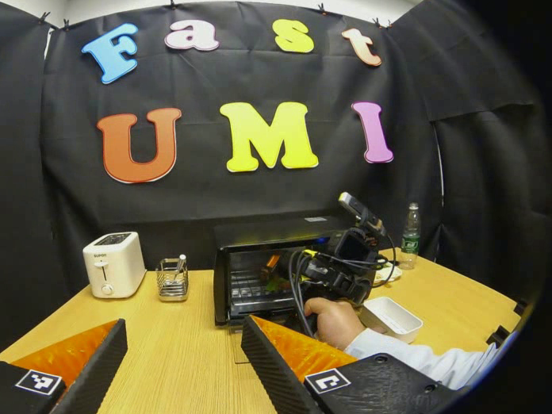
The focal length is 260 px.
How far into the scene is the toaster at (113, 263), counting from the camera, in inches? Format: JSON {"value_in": 19.2}
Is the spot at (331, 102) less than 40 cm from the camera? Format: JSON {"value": false}
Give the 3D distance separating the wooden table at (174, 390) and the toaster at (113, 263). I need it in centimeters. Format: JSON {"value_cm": 37.9}
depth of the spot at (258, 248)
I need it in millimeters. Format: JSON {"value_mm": 433}
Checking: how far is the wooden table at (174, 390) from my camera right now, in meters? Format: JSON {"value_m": 0.248}
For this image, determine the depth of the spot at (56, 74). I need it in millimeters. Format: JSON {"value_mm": 573}
